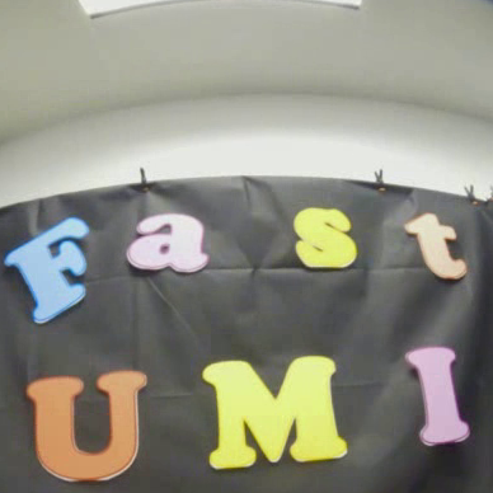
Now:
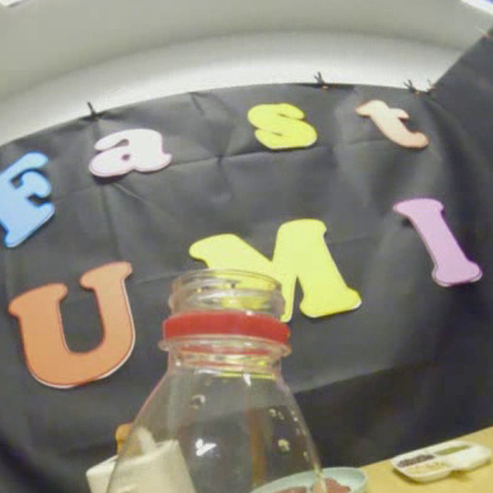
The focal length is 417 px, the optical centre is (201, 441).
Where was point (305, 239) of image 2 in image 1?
[312, 379]
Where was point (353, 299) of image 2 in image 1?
[340, 448]
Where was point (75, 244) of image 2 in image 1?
[98, 338]
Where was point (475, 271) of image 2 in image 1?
[463, 431]
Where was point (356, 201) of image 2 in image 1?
[373, 339]
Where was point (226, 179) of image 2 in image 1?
[255, 296]
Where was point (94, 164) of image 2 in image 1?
[132, 251]
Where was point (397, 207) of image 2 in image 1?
[409, 355]
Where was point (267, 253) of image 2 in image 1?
[273, 389]
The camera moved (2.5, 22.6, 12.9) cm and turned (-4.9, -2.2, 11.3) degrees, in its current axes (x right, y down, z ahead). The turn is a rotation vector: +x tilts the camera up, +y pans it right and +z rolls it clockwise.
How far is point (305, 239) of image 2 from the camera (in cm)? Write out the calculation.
Match in image 1: (312, 379)
Lens distortion: too large to triangulate
Depth ≈ 86.3 cm
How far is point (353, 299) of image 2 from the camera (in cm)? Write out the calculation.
Match in image 1: (340, 448)
Lens distortion: too large to triangulate
Depth ≈ 85.1 cm
